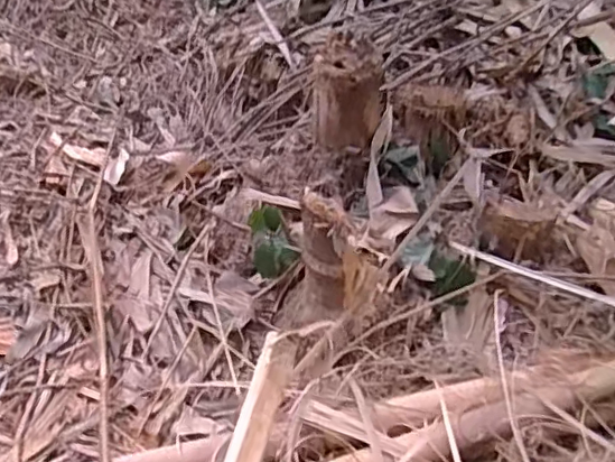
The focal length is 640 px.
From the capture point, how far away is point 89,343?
1.086 m

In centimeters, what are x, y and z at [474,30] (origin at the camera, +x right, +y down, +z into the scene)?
(37.1, -44.4, 143.6)

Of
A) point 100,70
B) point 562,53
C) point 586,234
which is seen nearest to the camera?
point 586,234

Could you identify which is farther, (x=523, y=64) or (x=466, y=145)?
(x=523, y=64)

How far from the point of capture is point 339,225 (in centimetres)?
88.8

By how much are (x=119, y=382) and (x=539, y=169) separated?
0.825 m

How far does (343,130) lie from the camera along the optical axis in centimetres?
115.6

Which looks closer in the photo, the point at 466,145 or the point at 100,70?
the point at 466,145

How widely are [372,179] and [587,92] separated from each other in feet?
1.532

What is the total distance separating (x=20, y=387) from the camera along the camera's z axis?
3.285 feet

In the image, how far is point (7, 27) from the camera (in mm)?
2270

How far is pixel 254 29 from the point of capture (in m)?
1.736

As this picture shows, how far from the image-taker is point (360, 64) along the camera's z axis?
1.084 m

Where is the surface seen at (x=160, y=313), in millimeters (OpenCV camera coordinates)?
(-260, 146, 1128)

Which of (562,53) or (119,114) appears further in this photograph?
(119,114)

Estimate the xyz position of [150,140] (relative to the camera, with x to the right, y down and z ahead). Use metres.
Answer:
(-0.399, -0.229, 1.623)

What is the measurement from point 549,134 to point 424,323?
18.92 inches

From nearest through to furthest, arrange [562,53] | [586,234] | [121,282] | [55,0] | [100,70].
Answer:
[586,234] < [121,282] < [562,53] < [100,70] < [55,0]

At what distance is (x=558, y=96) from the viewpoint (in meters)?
1.285

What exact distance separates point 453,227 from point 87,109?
1.164 metres

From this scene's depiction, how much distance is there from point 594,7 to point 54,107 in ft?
4.614

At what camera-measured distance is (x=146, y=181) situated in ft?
4.776

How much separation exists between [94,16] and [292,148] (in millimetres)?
1685
